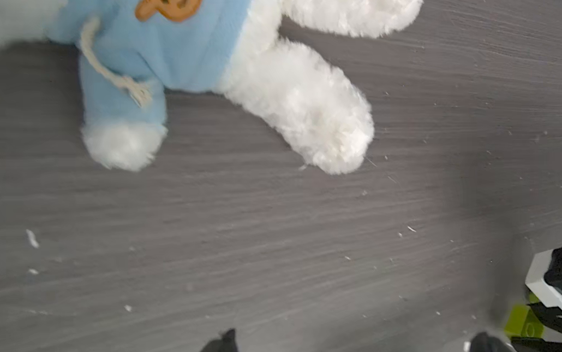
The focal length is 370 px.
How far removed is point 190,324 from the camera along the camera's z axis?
0.27 metres

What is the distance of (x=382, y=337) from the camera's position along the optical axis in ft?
1.05

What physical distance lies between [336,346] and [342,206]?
0.353 ft

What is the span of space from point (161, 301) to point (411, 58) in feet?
1.04

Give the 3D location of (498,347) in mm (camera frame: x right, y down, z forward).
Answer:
(49, 36, 77)

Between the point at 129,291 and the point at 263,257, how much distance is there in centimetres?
9.0

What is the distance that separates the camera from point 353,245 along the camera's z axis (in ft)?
1.06

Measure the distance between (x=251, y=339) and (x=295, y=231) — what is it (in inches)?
3.15

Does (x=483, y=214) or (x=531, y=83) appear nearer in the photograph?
(x=483, y=214)

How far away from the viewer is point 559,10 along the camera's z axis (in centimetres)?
51.1

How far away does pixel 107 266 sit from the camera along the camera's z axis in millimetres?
262

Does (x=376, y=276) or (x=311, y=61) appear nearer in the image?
(x=311, y=61)

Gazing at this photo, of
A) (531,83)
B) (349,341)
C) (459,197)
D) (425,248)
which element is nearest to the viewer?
(349,341)

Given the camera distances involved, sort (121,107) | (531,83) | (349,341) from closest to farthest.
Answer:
(121,107) < (349,341) < (531,83)

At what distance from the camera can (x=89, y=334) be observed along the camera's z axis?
25.4 centimetres

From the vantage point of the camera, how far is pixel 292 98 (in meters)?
0.26

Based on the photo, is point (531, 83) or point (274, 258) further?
point (531, 83)

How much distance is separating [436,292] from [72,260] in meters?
0.30

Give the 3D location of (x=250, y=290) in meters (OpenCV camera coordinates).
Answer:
(-0.019, 0.080, 0.289)

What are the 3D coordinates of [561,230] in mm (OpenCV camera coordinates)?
(372, 70, 432)

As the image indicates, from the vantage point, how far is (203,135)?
29.2 centimetres

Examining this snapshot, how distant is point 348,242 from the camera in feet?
1.05

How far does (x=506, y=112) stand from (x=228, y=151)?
359mm
